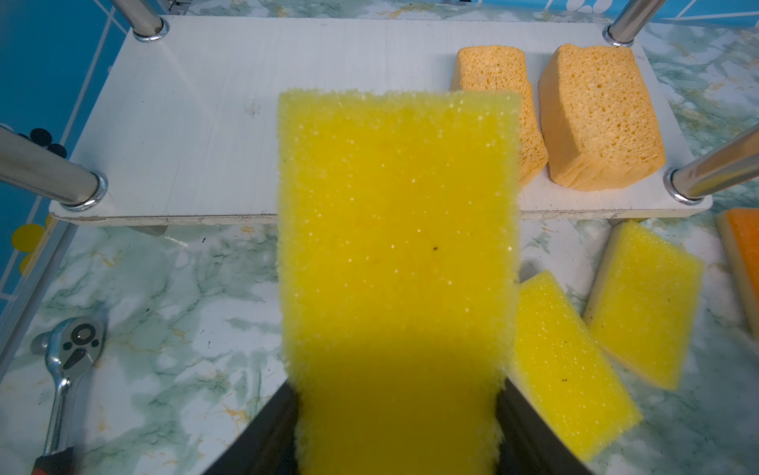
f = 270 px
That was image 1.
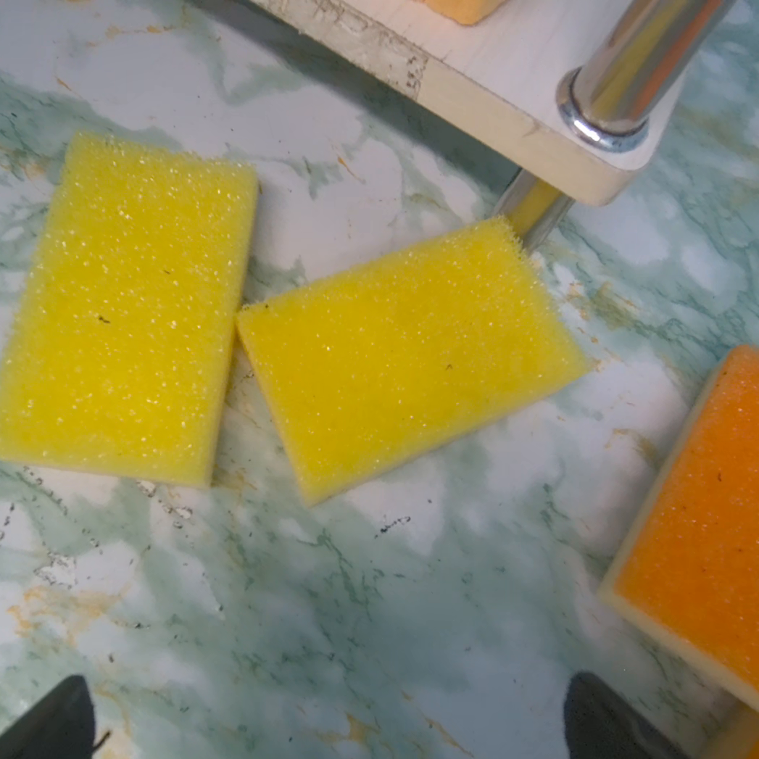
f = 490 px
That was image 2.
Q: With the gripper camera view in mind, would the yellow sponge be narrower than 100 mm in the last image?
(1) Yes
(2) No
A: (1)
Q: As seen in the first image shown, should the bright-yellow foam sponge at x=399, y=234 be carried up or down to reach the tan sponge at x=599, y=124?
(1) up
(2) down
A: (1)
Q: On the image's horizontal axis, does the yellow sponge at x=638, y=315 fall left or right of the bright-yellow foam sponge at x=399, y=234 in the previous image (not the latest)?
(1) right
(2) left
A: (1)
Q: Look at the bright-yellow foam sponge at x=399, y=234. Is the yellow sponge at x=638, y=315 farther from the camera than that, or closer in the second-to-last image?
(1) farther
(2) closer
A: (1)
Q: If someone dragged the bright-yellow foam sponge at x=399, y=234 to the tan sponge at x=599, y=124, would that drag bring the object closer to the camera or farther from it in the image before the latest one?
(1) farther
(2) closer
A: (1)
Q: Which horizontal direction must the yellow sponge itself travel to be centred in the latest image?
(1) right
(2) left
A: (1)
